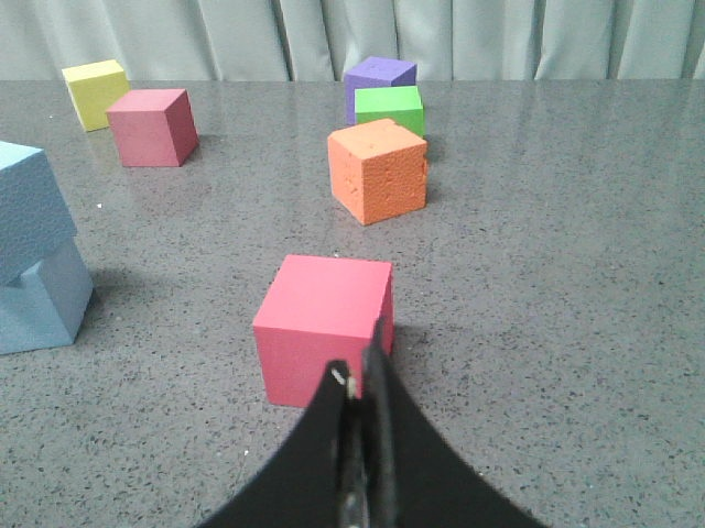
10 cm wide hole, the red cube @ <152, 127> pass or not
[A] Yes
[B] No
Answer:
A
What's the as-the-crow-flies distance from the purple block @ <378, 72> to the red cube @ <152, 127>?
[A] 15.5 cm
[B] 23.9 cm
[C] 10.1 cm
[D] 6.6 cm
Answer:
B
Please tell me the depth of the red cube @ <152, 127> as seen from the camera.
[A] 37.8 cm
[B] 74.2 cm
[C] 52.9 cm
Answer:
C
